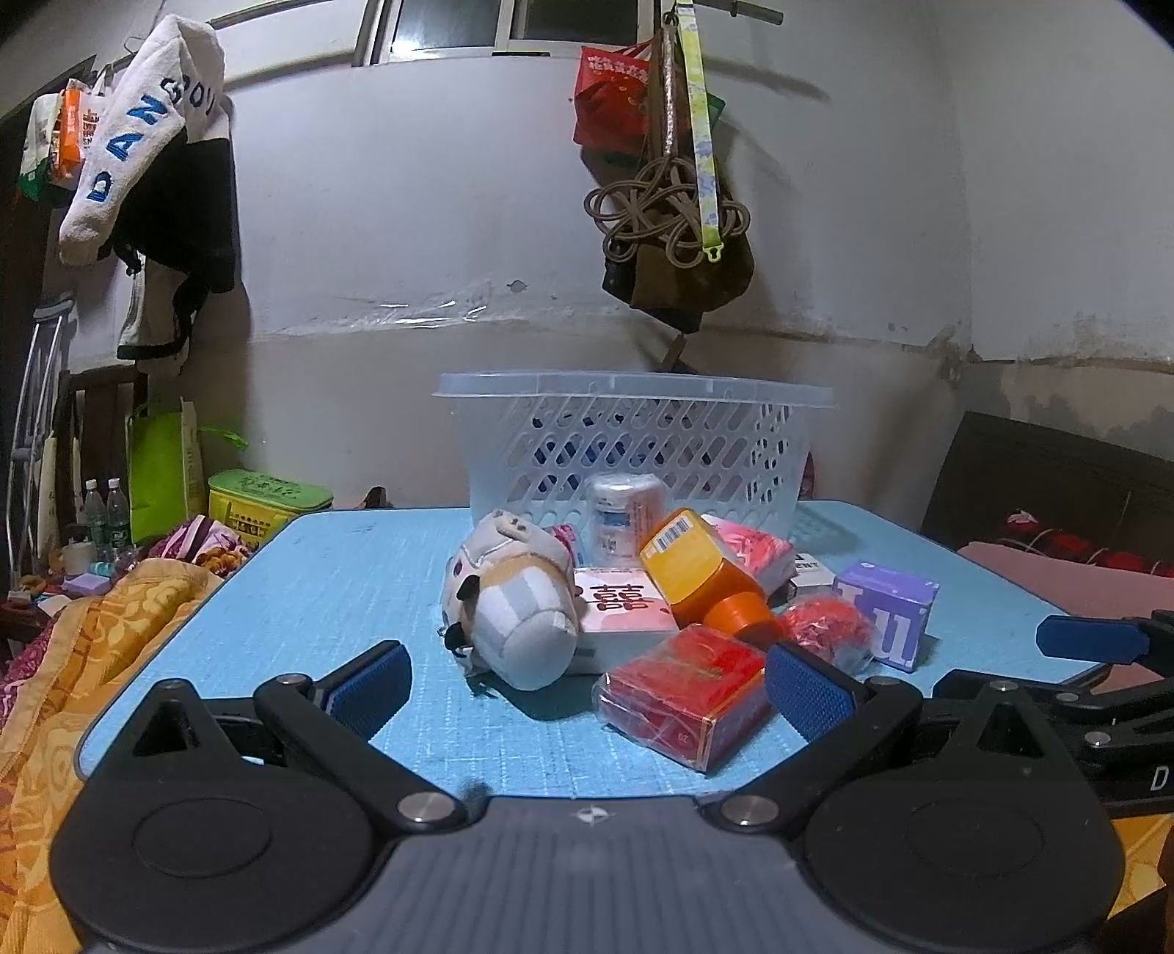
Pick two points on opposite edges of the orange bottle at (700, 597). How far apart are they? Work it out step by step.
Real size ≈ 3.9 cm
Edge pixels: (675, 618), (740, 565)
Apparent size = √((740 - 675)² + (618 - 565)²) = 84 px
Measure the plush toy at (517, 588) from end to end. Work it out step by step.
Real size ≈ 6.4 cm
Edge pixels: (490, 671), (538, 526)
Apparent size = √((538 - 490)² + (671 - 526)²) = 153 px
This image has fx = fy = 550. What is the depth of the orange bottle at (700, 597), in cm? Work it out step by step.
Distance from the camera = focal length · real size / apparent size = 550 · 3.9 / 84 = 25.5 cm
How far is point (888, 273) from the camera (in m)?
1.113
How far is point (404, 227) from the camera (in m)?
1.010
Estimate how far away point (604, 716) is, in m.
0.200
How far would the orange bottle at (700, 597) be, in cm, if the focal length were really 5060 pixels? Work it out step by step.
Distance from the camera = focal length · real size / apparent size = 5060 · 3.9 / 84 = 234.9 cm
